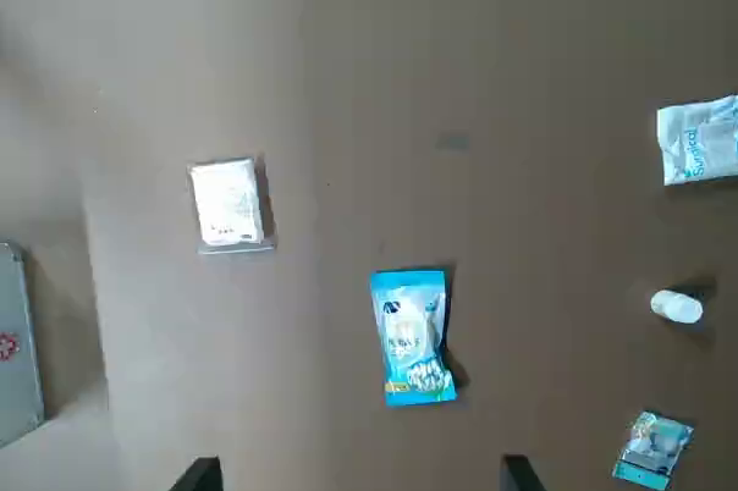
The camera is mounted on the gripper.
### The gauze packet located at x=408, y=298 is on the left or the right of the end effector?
right

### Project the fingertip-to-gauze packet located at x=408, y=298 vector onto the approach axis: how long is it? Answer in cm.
44.2

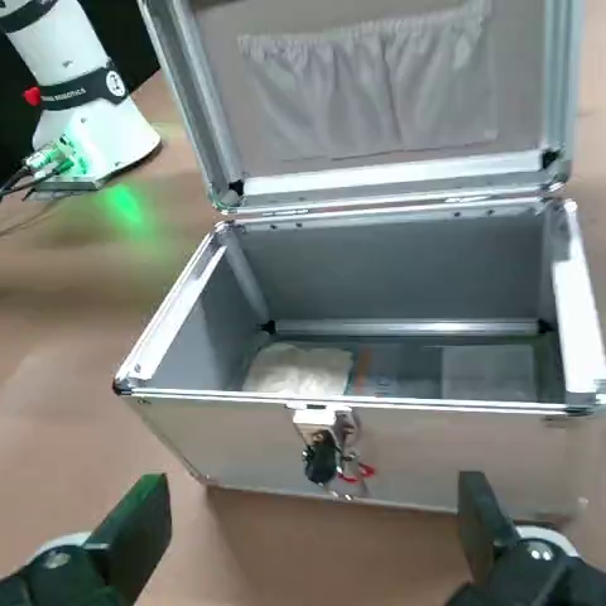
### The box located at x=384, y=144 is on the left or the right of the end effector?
right

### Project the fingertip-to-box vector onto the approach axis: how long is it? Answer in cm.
20.7

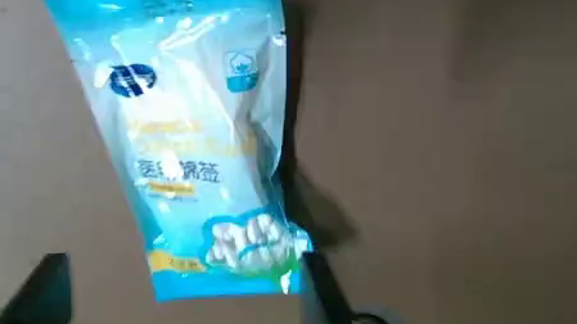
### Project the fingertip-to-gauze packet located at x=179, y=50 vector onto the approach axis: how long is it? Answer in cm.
6.1

